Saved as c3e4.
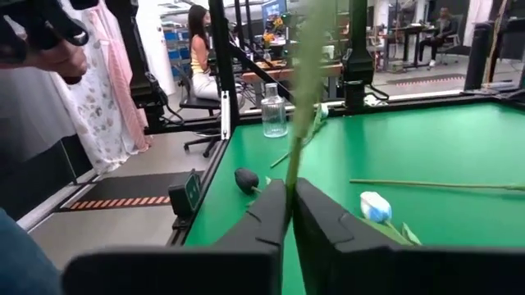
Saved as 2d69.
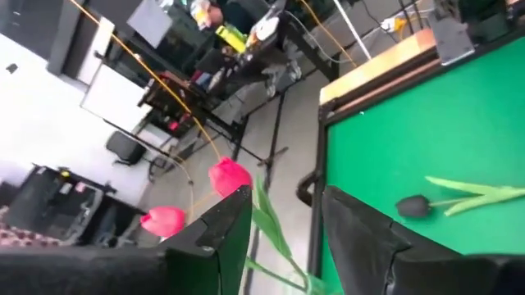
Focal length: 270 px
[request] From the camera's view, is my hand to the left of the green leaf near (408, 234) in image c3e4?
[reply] yes
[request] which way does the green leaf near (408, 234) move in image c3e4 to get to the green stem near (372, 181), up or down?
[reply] up
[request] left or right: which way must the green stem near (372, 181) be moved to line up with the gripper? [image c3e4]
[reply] left
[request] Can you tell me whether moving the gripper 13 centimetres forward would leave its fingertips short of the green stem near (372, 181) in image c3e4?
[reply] yes
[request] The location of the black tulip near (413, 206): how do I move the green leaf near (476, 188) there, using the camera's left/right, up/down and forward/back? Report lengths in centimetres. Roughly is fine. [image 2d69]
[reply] left by 7; down by 3; forward by 4
